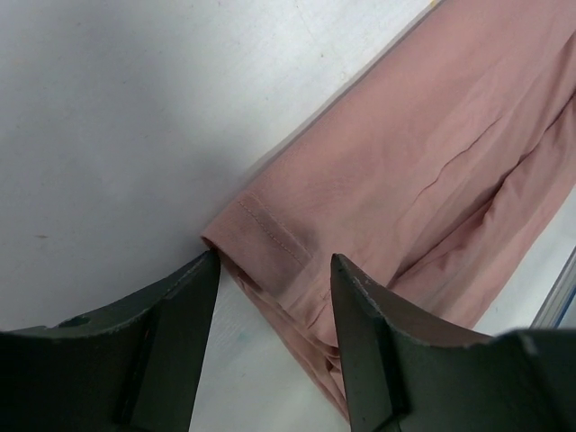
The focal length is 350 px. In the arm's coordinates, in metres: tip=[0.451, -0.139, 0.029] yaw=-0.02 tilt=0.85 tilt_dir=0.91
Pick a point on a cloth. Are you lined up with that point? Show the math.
Cloth: at (433, 175)
Where the gripper would land if lowered vertically: (257, 251)
Gap right in the image: about 0.132 m
Gap up in the image: about 0.027 m
Image right, in the arm's axes = (cos(yaw), sin(yaw)) = (cos(-0.02), sin(-0.02)) = (1.000, -0.020)
Image up, in the arm's axes = (-sin(yaw), cos(yaw)) = (0.020, 1.000)
Move = gap right * image right + gap up * image up = 0.132 * (1.000, -0.020) + 0.027 * (0.020, 1.000) = (0.133, 0.024) m
Goal = tip + move = (0.451, -0.139) + (0.133, 0.024) = (0.584, -0.115) m
Length of the move = sqrt(0.133^2 + 0.024^2) = 0.135 m
Lined up (within 0.02 m)? 0.135 >= 0.02, so no
